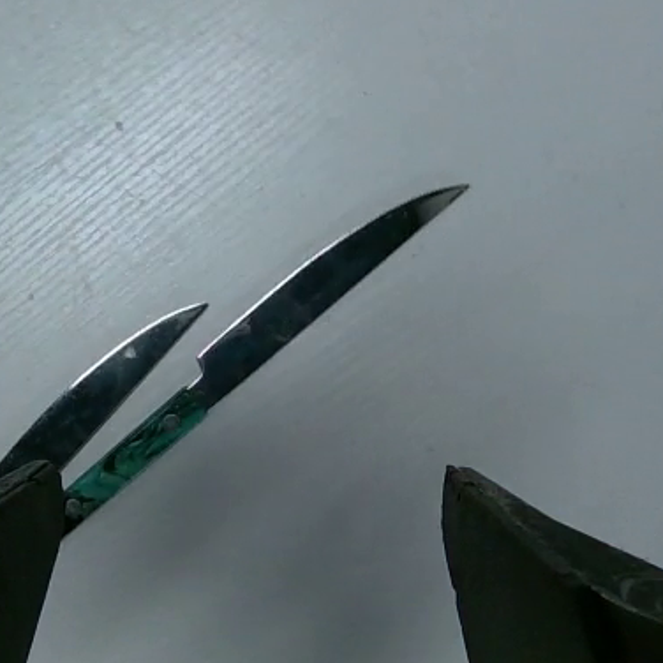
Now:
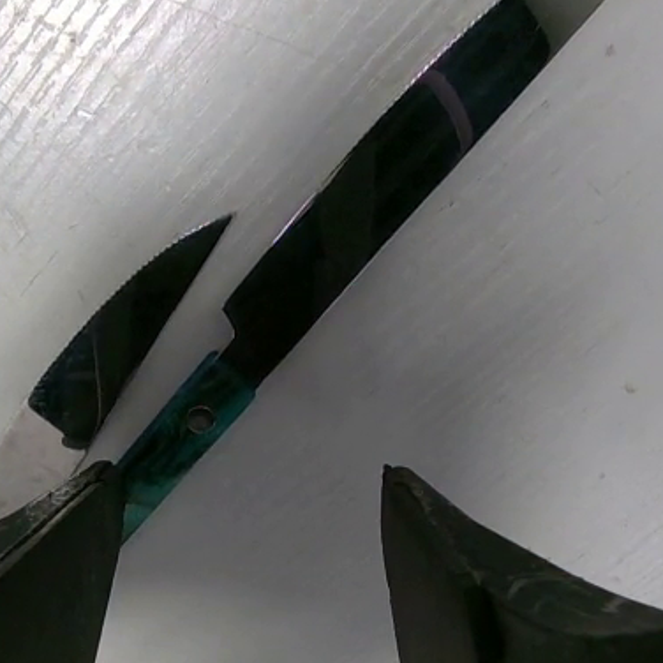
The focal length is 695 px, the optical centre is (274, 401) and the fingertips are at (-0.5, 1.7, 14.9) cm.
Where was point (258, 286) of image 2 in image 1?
[224, 345]
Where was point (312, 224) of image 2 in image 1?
[267, 310]
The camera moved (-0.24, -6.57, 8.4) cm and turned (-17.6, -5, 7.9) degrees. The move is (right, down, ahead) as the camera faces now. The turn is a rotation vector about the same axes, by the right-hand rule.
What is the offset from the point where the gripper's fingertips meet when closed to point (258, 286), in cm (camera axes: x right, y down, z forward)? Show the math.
In image 1: (224, 345)
Lens distortion: small
With the camera's turn undone = (224, 345) rotated by (17.6, 5, -7.9) degrees = (260, 122)
Disparity in y = 122 - 286 = -164 px
Pixels from centre = 122 - 401 = -279 px
Depth = (focal length * move down - pixels from centre * move ahead) / disparity = (695 * (-6.57) - (-279) * 8.4) / (-164) = (-4566.15 - (-2343.6)) / (-164) = -2222.55 / (-164) = 13.6 cm
Right of the camera = (x - centre x) * depth / focal length = (258 - 274) * 13.6 / 695 = -0.3 cm
Down from the camera = (y - centre y) * depth / focal length = (286 - 401) * 13.6 / 695 = -2.3 cm
Offset = (right, down, depth) - fingertips = (-0.3, -2.3, 13.6) - (-0.5, 1.7, 14.9) = (0.2, -4.0, -1.3) cm
Between the fingers? no
